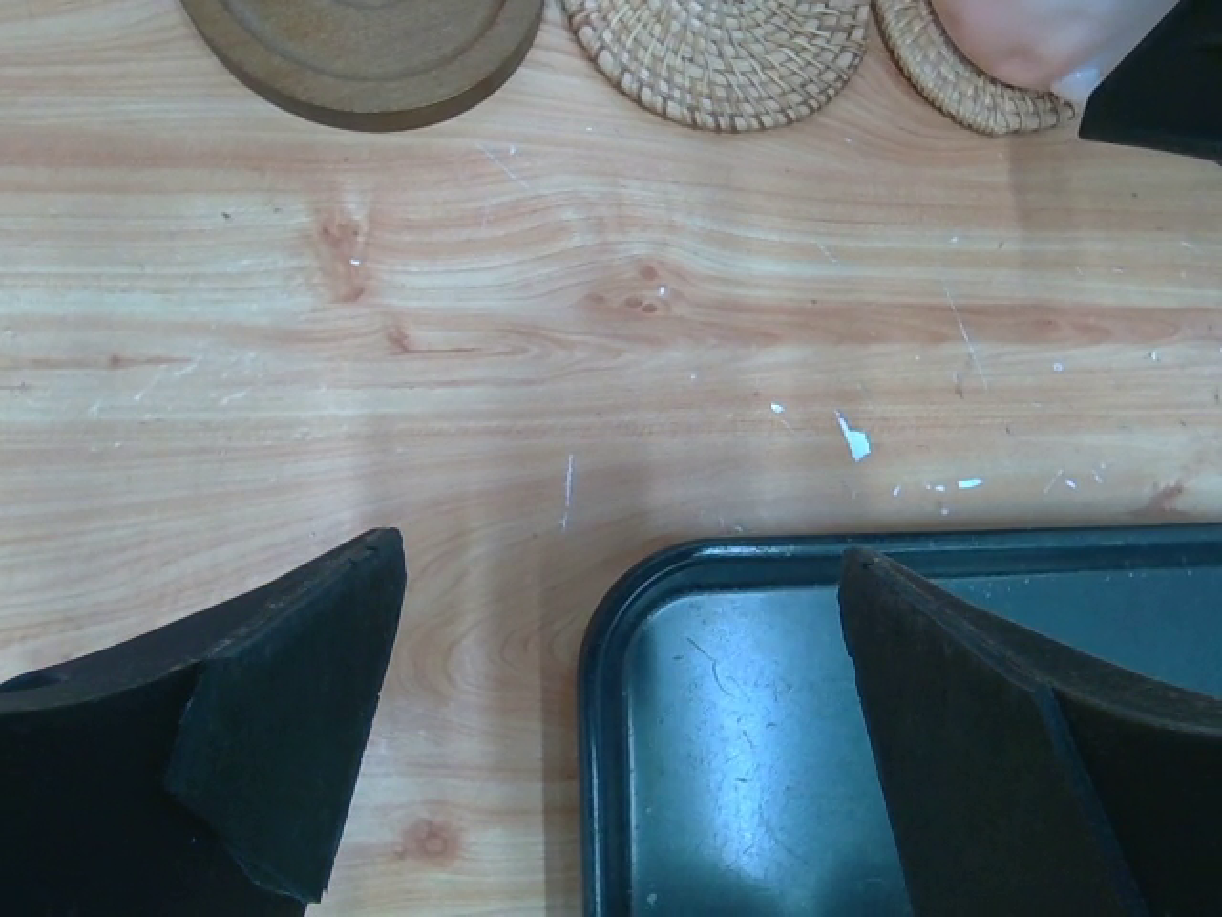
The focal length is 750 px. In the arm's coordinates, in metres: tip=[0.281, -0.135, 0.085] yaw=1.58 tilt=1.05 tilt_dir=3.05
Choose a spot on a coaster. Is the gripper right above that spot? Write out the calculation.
Coaster: pixel (715, 65)
Spot straight below the gripper: (579, 568)
Gap right in the image ≈ 0.036 m
Gap up in the image ≈ 0.161 m
Image right, in the arm's axes = (cos(yaw), sin(yaw)) = (cos(1.58), sin(1.58)) = (-0.009, 1.000)
Image up, in the arm's axes = (-sin(yaw), cos(yaw)) = (-1.000, -0.009)
Move = gap right · image right + gap up · image up = 0.036 · (-0.009, 1.000) + 0.161 · (-1.000, -0.009) = (-0.161, 0.035) m
New position = tip + move = (0.281, -0.135) + (-0.161, 0.035) = (0.120, -0.100) m
Length of the move = √((-0.161)² + 0.035²) = 0.165 m
Lined up (within 0.02 m)? 0.165 ≥ 0.02, so no
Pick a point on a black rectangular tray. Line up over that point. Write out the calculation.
Black rectangular tray: pixel (732, 797)
Spot straight below the gripper: (579, 568)
Gap right in the image ≈ 0.047 m
Gap up in the image ≈ -0.065 m
Image right, in the arm's axes = (cos(yaw), sin(yaw)) = (cos(1.58), sin(1.58)) = (-0.009, 1.000)
Image up, in the arm's axes = (-sin(yaw), cos(yaw)) = (-1.000, -0.009)
Move = gap right · image right + gap up · image up = 0.047 · (-0.009, 1.000) + (-0.065) · (-1.000, -0.009) = (0.065, 0.048) m
New position = tip + move = (0.281, -0.135) + (0.065, 0.048) = (0.346, -0.087) m
Length of the move = √(0.065² + 0.048²) = 0.081 m
Lined up before moving (within 0.02 m)? 0.081 ≥ 0.02, so no
